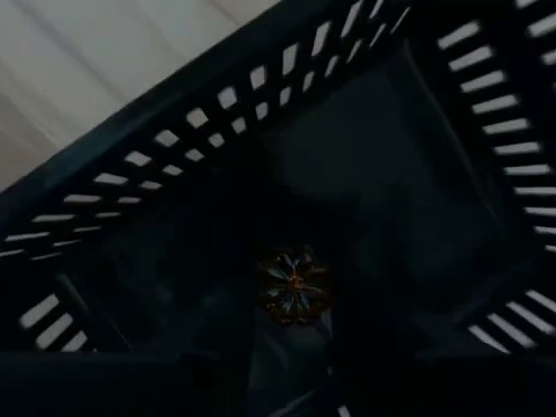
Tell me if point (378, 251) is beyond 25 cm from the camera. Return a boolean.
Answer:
false
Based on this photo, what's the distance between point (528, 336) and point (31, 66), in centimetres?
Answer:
16.8 cm
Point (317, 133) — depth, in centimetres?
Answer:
11.0 cm
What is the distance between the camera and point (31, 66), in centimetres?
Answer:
10.5 cm
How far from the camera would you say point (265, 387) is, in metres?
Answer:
0.119 m
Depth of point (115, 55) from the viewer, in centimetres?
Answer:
10.7 cm
